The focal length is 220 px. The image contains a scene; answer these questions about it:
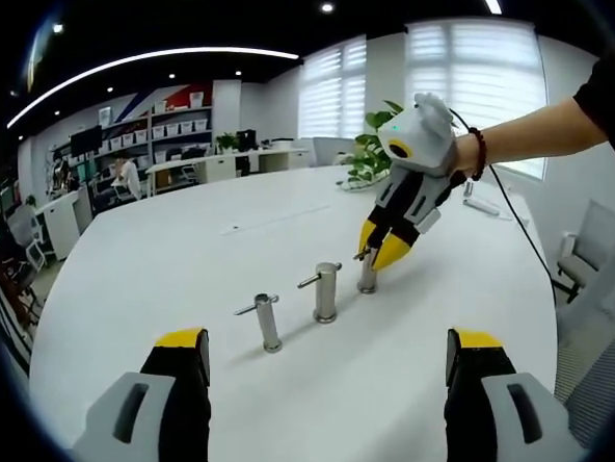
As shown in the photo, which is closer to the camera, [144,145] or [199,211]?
[199,211]

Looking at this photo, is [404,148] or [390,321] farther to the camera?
[390,321]

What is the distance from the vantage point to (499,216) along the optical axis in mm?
560

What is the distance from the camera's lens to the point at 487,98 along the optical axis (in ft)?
4.606

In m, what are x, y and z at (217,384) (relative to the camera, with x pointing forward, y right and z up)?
(0.146, -0.081, -0.132)

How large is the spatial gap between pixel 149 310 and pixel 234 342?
0.443ft

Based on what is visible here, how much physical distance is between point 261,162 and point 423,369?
163.75 inches

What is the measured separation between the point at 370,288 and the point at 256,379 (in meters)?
0.173

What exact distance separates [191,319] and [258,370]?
0.105 meters

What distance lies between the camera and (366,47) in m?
2.393

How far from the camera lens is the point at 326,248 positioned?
0.374 metres

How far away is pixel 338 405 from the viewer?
13.2 centimetres

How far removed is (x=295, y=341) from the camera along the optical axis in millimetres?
197

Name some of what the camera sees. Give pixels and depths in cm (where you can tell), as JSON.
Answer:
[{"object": "grey office chair", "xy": [590, 248]}, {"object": "green potted plant", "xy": [372, 154], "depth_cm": 77.1}]

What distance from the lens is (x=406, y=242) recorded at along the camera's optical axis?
0.219m

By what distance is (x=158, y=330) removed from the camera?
0.191 m

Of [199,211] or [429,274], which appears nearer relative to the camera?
[429,274]

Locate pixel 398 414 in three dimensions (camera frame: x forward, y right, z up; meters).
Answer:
(0.116, 0.068, -0.144)
